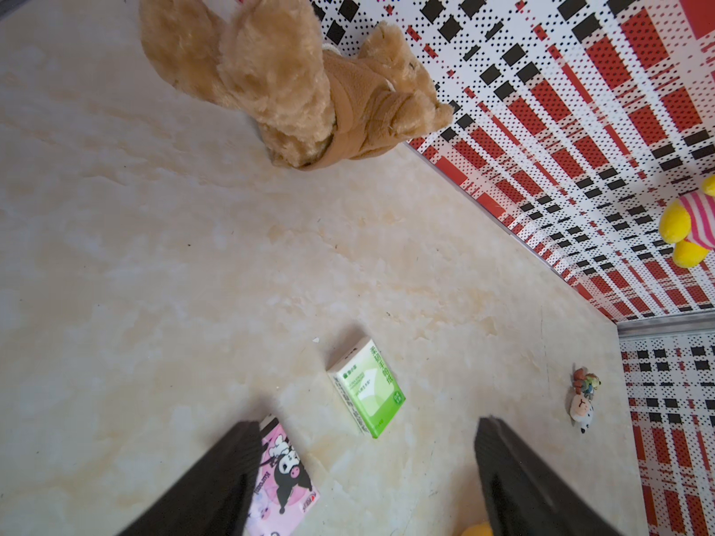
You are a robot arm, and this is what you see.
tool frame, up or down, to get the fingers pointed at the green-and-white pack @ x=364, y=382 down
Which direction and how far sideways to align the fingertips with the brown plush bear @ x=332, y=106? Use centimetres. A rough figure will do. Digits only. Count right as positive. -3
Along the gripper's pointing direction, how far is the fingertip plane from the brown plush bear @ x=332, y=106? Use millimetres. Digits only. 231
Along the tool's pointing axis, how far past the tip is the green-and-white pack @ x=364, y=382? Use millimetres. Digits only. 150
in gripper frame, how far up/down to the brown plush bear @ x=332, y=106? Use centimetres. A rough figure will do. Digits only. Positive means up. 8
